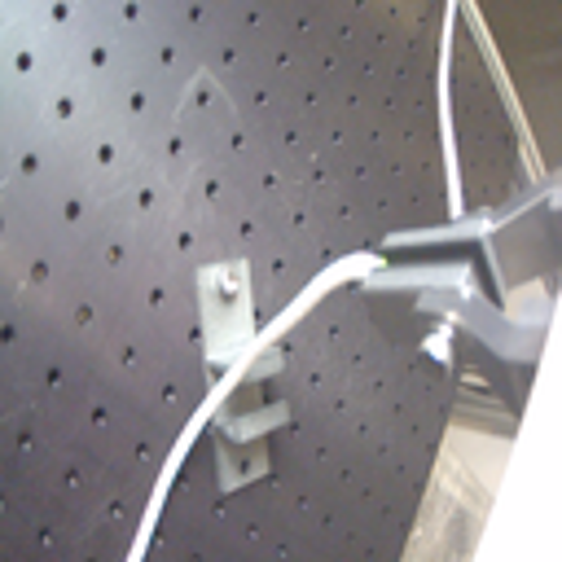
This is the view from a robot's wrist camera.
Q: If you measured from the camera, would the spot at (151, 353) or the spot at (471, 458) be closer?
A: the spot at (151, 353)
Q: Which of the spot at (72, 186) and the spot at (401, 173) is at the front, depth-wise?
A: the spot at (72, 186)
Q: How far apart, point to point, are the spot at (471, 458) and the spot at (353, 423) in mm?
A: 964 mm
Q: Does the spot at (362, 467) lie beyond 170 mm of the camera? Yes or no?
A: yes
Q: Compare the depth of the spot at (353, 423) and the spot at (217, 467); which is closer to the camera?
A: the spot at (217, 467)
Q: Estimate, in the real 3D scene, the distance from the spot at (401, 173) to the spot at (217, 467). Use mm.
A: 195 mm
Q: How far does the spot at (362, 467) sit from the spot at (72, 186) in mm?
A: 218 mm
